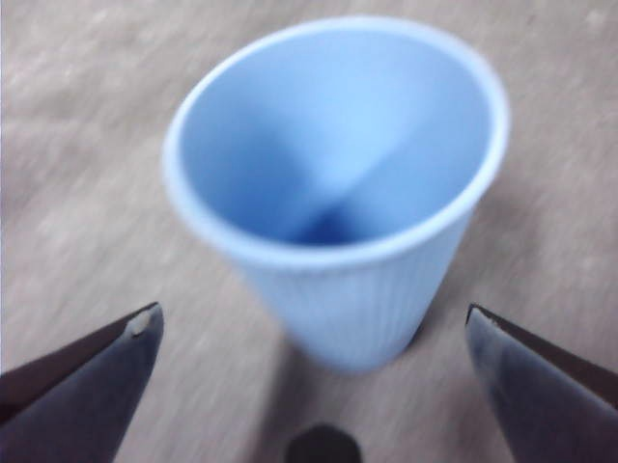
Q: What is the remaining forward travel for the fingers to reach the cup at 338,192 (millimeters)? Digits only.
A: 43
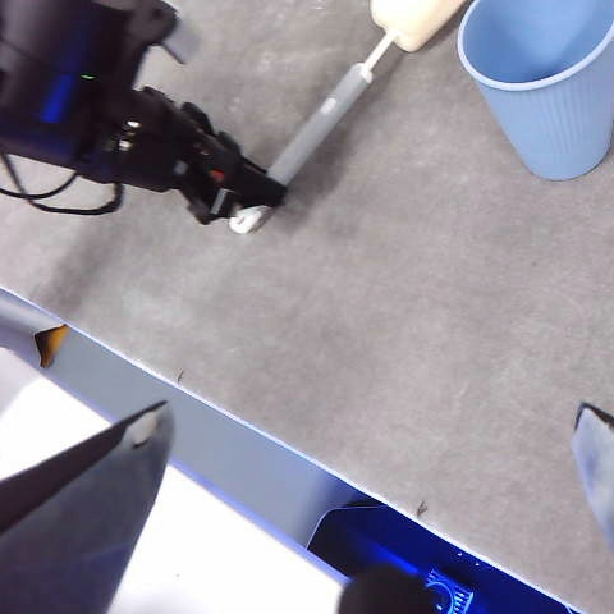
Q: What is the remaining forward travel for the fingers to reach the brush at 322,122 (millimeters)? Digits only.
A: 372
